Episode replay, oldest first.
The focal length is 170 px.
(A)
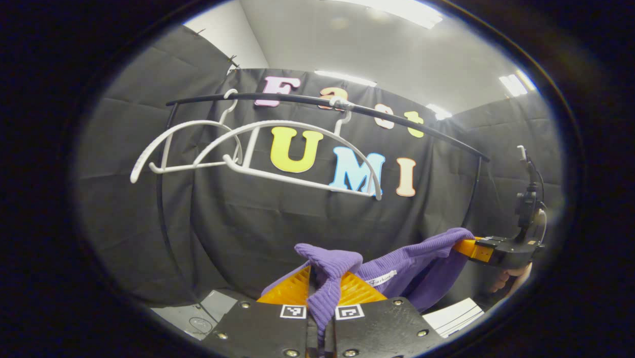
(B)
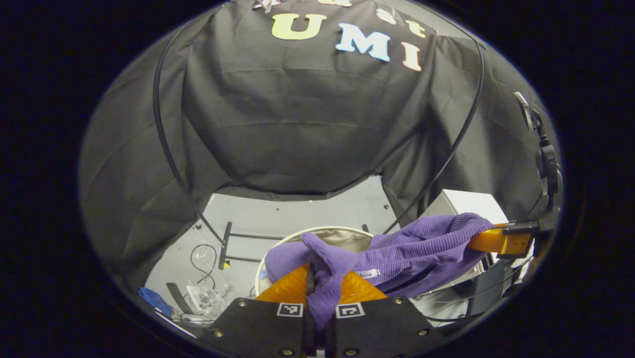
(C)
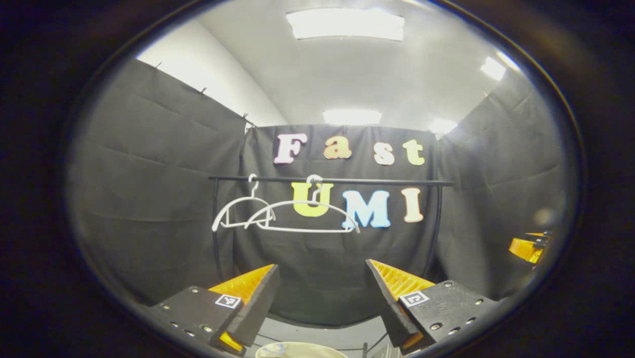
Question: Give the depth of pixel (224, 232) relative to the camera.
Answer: about 112.7 centimeters

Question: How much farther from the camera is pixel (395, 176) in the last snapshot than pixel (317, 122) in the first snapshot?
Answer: 17.3 centimeters

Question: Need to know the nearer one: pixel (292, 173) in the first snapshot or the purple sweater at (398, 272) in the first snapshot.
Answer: the purple sweater at (398, 272) in the first snapshot

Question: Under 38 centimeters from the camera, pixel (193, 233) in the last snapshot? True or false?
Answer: false

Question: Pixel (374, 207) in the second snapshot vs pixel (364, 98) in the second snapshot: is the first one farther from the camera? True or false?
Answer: true

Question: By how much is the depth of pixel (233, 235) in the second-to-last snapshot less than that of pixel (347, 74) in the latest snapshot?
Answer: 123.3 centimeters

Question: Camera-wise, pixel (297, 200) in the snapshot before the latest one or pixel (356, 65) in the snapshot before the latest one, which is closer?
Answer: pixel (356, 65) in the snapshot before the latest one

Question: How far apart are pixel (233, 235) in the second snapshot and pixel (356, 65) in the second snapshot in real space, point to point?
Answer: about 153.5 centimeters

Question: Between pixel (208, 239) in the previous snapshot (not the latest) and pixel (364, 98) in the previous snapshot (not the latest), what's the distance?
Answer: about 160.5 centimeters

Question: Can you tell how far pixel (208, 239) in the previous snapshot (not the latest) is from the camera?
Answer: about 99.3 centimeters

